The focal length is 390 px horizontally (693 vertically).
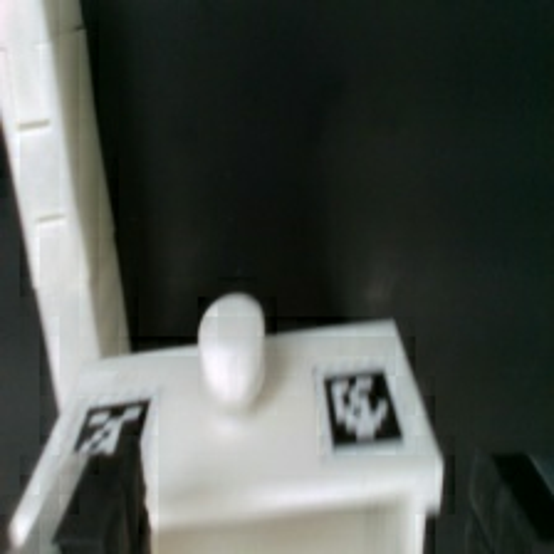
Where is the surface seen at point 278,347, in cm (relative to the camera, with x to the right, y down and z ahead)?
(-0.1, 1.5, 13.4)

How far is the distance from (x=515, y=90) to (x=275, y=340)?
0.416ft

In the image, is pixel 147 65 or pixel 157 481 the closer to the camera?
pixel 157 481

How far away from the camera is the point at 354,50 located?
0.547 feet

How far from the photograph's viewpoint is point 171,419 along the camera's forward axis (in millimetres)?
119

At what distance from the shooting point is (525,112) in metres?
0.18

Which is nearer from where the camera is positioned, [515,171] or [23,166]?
[23,166]

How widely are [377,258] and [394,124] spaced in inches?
1.44

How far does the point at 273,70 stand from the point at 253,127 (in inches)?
0.64

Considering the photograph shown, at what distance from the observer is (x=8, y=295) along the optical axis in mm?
186

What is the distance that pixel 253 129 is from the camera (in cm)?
17.3

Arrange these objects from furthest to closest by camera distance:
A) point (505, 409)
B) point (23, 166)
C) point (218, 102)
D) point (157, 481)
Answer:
point (505, 409) > point (218, 102) > point (23, 166) > point (157, 481)

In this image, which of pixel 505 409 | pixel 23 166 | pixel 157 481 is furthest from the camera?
pixel 505 409

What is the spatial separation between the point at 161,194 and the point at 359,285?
97mm

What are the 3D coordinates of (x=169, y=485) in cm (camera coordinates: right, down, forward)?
(-3.0, 3.3, 10.6)

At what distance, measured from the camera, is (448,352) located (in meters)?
0.20

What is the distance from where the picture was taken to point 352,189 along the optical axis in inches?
7.13

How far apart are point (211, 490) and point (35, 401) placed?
14.4 cm

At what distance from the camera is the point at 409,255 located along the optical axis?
0.19m

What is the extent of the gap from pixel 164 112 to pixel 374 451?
0.389ft

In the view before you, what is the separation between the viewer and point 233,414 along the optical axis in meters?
0.12

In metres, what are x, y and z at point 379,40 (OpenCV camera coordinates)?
(0.042, -0.055, 0.166)

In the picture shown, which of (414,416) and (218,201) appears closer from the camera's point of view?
(414,416)
